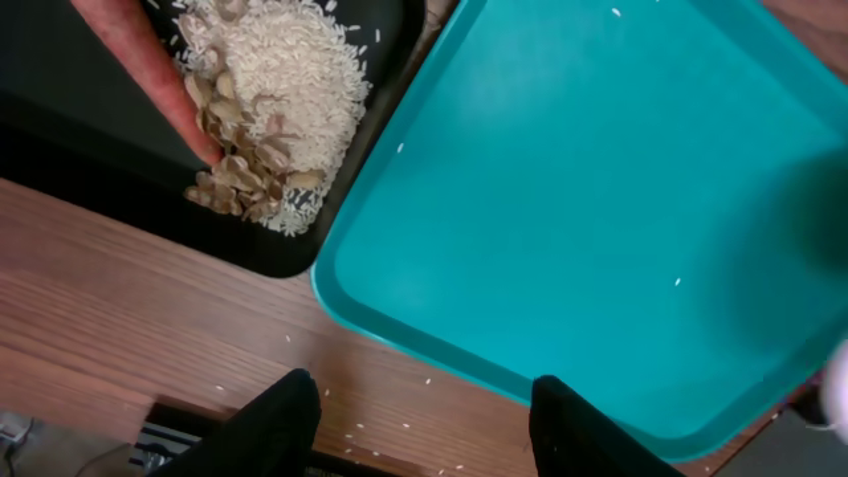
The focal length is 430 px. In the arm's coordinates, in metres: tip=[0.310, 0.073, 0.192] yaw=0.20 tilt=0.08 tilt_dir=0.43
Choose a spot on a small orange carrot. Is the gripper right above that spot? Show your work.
Small orange carrot: pixel (133, 66)
Where the gripper would land: (402, 161)
Error right in the picture ≈ -0.137 m
Error up in the picture ≈ 0.057 m
Picture right, in the arm's axes = (cos(yaw), sin(yaw)) = (cos(0.20), sin(0.20)) = (0.980, 0.199)
Picture up, in the arm's axes = (-sin(yaw), cos(yaw)) = (-0.199, 0.980)
Move = error right · picture right + error up · picture up = -0.137 · (0.980, 0.199) + 0.057 · (-0.199, 0.980) = (-0.146, 0.029) m
Target = tip + move = (0.310, 0.073) + (-0.146, 0.029) = (0.164, 0.102) m
Length of the move = √((-0.146)² + 0.029²) = 0.149 m
Lined up (within 0.02 m)? 0.149 ≥ 0.02, so no
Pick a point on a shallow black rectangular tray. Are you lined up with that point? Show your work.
Shallow black rectangular tray: pixel (78, 158)
Where the gripper would land: (402, 161)
Error right in the picture ≈ -0.196 m
Error up in the picture ≈ 0.004 m
Picture right, in the arm's axes = (cos(yaw), sin(yaw)) = (cos(0.20), sin(0.20)) = (0.980, 0.199)
Picture up, in the arm's axes = (-sin(yaw), cos(yaw)) = (-0.199, 0.980)
Move = error right · picture right + error up · picture up = -0.196 · (0.980, 0.199) + 0.004 · (-0.199, 0.980) = (-0.193, -0.035) m
Target = tip + move = (0.310, 0.073) + (-0.193, -0.035) = (0.117, 0.038) m
Length of the move = √((-0.193)² + (-0.035)²) = 0.196 m
Lined up (within 0.02 m)? 0.196 ≥ 0.02, so no
